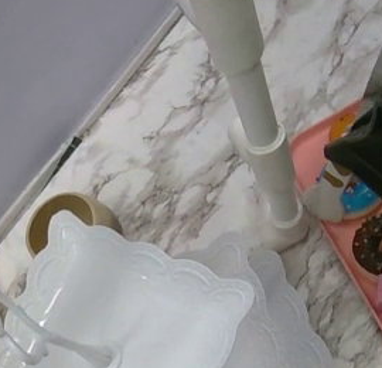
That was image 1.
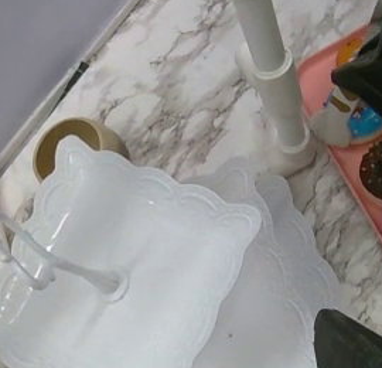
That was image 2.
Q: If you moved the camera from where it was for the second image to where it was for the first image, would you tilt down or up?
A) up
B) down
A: A
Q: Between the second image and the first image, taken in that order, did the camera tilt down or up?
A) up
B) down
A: A
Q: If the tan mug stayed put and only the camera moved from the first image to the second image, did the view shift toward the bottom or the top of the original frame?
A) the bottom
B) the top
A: A
